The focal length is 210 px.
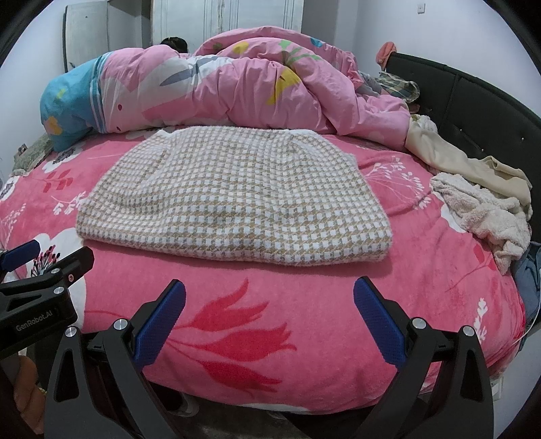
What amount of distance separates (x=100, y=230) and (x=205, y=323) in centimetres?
21.0

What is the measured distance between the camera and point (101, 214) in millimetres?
252

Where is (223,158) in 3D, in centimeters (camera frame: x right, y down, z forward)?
(-6.9, -10.2, 31.0)

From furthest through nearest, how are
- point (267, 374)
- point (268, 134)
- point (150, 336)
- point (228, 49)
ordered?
point (228, 49) → point (268, 134) → point (267, 374) → point (150, 336)

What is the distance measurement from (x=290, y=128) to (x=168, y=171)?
0.371 m

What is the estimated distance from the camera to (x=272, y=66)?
44.5 cm

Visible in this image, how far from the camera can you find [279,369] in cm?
17.4

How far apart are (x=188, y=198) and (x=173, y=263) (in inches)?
3.46

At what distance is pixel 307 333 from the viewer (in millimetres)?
200

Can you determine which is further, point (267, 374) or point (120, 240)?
point (120, 240)

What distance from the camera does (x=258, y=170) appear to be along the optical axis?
0.313 m

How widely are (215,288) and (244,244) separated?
63 mm

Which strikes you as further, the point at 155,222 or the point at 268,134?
the point at 268,134

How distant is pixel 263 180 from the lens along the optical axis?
0.301 m

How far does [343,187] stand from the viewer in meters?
0.300

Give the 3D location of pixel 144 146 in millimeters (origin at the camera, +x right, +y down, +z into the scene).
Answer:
(-261, -163, 363)

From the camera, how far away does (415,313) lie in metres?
0.199

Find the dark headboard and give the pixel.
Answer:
[473, 108]
